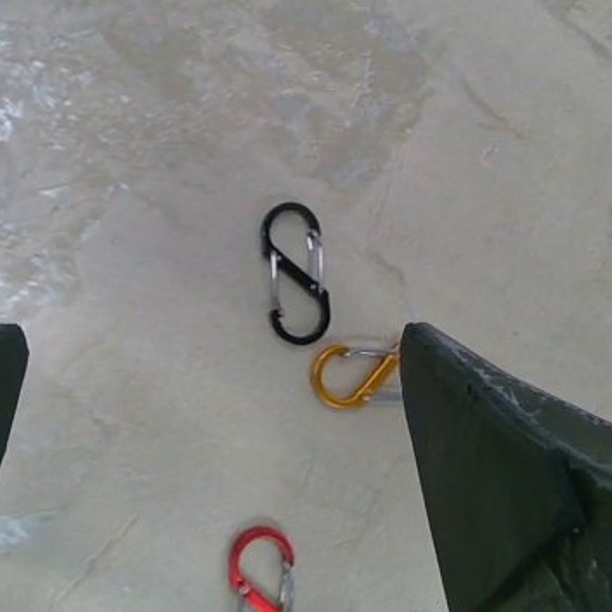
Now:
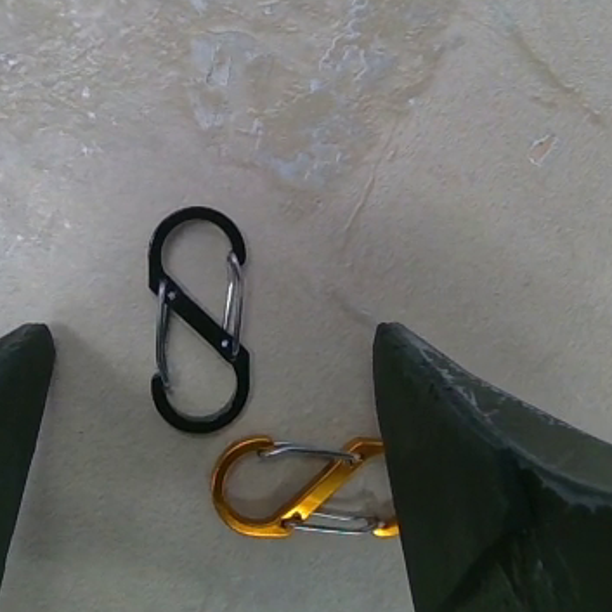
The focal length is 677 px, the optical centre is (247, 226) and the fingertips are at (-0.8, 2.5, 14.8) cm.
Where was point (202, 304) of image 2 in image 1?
[297, 264]
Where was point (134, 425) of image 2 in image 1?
[259, 345]
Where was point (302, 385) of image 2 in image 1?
[360, 311]
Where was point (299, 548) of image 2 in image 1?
[369, 416]
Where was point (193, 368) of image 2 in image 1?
[295, 304]
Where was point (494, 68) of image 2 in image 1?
[455, 107]
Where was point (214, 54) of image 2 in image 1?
[285, 107]
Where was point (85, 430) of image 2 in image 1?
[229, 351]
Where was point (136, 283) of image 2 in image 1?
[252, 254]
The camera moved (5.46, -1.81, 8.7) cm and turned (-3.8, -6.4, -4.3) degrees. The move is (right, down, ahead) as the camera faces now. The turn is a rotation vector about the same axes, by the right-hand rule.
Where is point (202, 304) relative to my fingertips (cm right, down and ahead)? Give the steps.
Same point in image 1: (297, 264)
Lens distortion: small
With the camera's turn undone = (297, 264) rotated by (3.8, 6.4, 4.3) degrees = (372, 226)
Parallax in x = 372 - 202 = 170 px
Pixels from centre = 372 - 247 = 125 px
Depth = (focal length * move right - pixels from centre * move ahead) / parallax = (677 * 5.46 - 125 * 8.7) / 170 = (3696.42 - 1087.5) / 170 = 2608.92 / 170 = 15.3 cm
Right of the camera = (x - centre x) * depth / focal length = (202 - 247) * 15.3 / 677 = -1.0 cm
Down from the camera = (y - centre y) * depth / focal length = (304 - 226) * 15.3 / 677 = 1.8 cm
From the fingertips = (right, down, depth) - fingertips = (-1.0, 1.8, 15.3) - (-0.8, 2.5, 14.8) = (-0.2, -0.7, 0.5) cm
Between the fingers? maybe
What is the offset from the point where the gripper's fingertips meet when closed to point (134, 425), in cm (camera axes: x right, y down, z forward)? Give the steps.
Same point in image 1: (259, 345)
Lens distortion: small
With the camera's turn undone = (259, 345) rotated by (3.8, 6.4, 4.3) degrees = (327, 303)
Parallax in x = 327 - 134 = 193 px
Pixels from centre = 327 - 247 = 80 px
Depth = (focal length * move right - pixels from centre * move ahead) / parallax = (677 * 5.46 - 80 * 8.7) / 193 = (3696.42 - 696) / 193 = 3000.42 / 193 = 15.5 cm
Right of the camera = (x - centre x) * depth / focal length = (134 - 247) * 15.5 / 677 = -2.6 cm
Down from the camera = (y - centre y) * depth / focal length = (425 - 226) * 15.5 / 677 = 4.6 cm
From the fingertips = (right, down, depth) - fingertips = (-2.6, 4.6, 15.5) - (-0.8, 2.5, 14.8) = (-1.8, 2.1, 0.7) cm
Between the fingers? no
